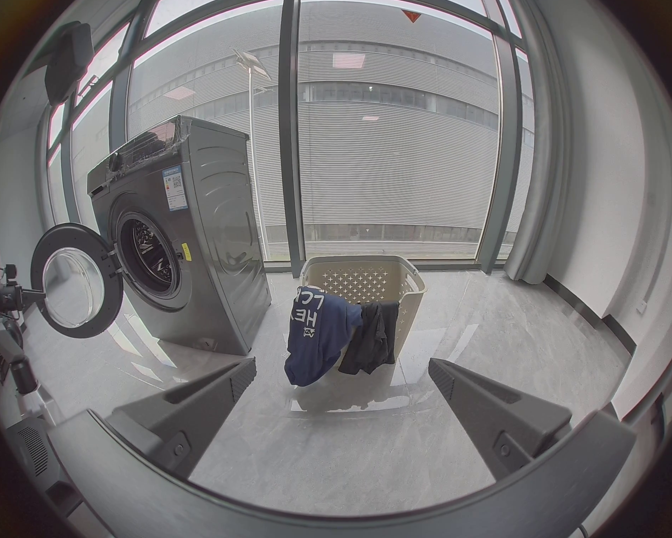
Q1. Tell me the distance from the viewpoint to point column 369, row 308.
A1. 19.2 in

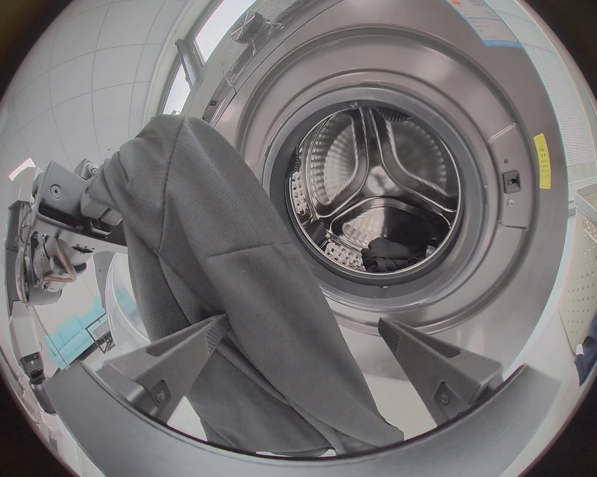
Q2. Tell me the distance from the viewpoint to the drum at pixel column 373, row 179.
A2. 16.2 in

